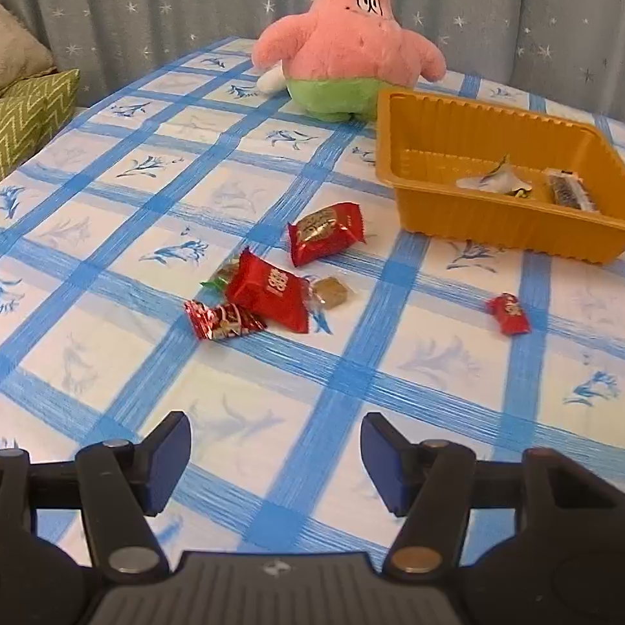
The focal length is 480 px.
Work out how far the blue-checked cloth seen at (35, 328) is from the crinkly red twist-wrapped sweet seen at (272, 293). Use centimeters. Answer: 19.2 cm.
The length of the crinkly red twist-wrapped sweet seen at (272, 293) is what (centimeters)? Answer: 5.5 cm.
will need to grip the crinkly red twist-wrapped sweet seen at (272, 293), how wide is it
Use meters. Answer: 0.035 m.
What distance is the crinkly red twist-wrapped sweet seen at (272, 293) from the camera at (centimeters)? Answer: 33.6 cm.
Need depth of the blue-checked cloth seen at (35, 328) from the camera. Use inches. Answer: 13.8 in.
